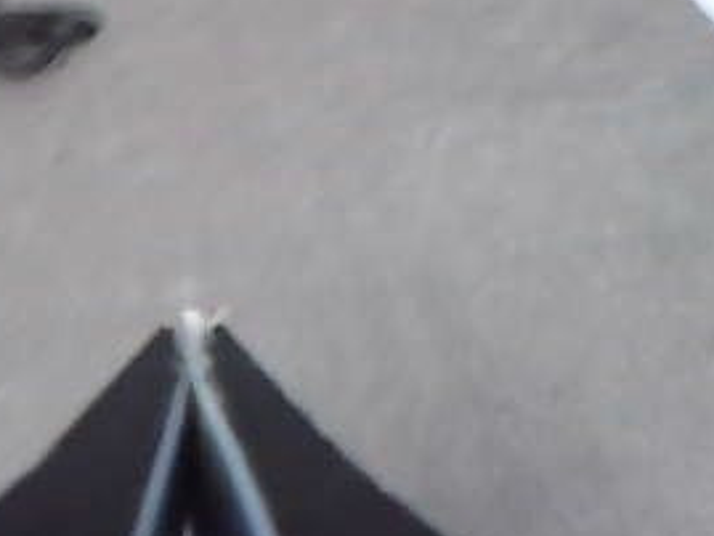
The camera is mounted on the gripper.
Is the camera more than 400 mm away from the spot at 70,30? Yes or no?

Yes

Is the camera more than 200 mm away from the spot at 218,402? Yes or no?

No

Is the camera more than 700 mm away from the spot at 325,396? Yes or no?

No

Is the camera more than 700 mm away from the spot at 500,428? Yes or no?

No

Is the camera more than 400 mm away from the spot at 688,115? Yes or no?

Yes

